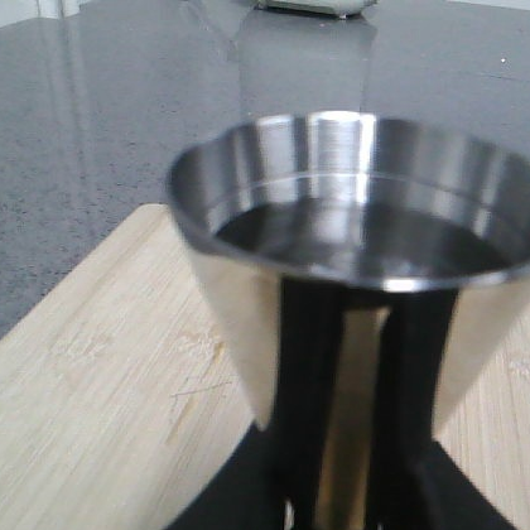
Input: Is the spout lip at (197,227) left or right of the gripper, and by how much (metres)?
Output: Left 0.014 m
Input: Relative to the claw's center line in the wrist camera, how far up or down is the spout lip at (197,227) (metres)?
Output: Up 0.054 m
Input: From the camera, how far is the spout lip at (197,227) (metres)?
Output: Roughly 0.062 m
